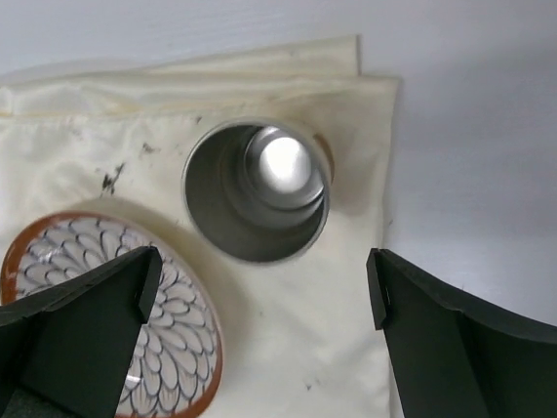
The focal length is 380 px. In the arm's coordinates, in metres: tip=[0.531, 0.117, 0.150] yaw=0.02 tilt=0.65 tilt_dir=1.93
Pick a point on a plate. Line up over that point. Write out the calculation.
Plate: at (176, 368)
Spot straight below the gripper: (314, 190)
Error right in the picture ≈ -0.119 m
Error up in the picture ≈ -0.166 m
Picture right, in the arm's axes = (cos(yaw), sin(yaw)) = (cos(0.02), sin(0.02)) = (1.000, 0.020)
Picture up, in the arm's axes = (-sin(yaw), cos(yaw)) = (-0.020, 1.000)
Move = error right × picture right + error up × picture up = -0.119 × (1.000, 0.020) + (-0.166) × (-0.020, 1.000) = (-0.116, -0.168) m
Target = tip + move = (0.531, 0.117) + (-0.116, -0.168) = (0.415, -0.051) m
Length of the move = √((-0.116)² + (-0.168)²) = 0.204 m
Already lined up (within 0.02 m)? 0.204 ≥ 0.02, so no
